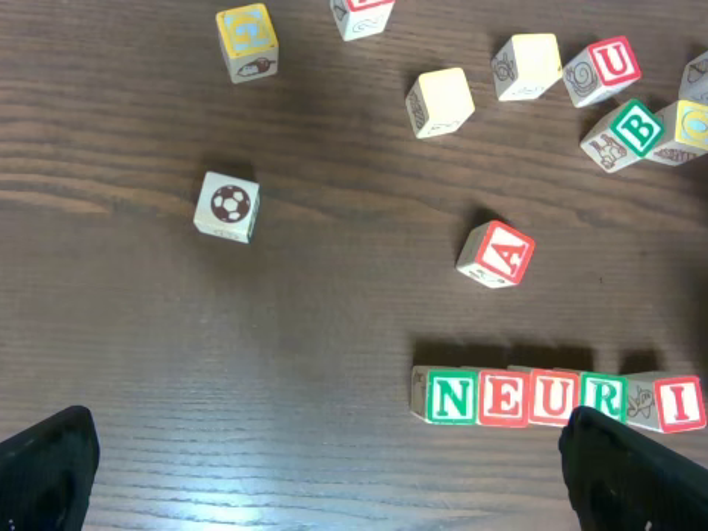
Q1. Which way is the red-faced cube located at (496, 252), left or right of the gripper jaws?
A1. right

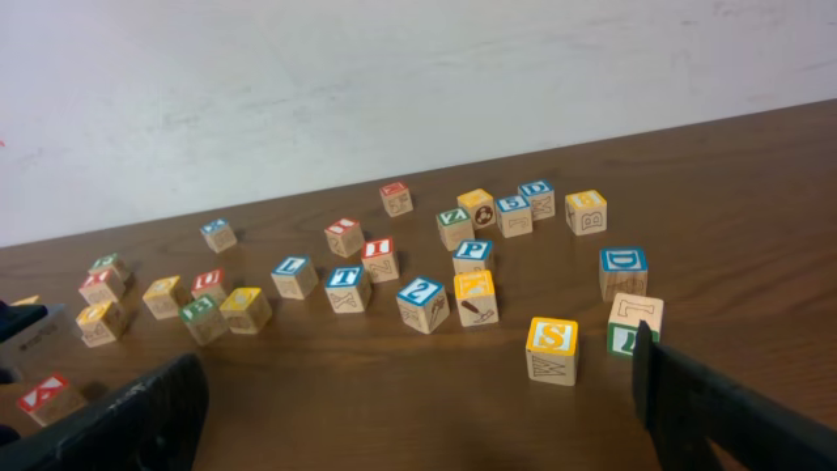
Q2. Which way is the red-faced cube located at (379, 259), left or right of the gripper jaws?
A2. left

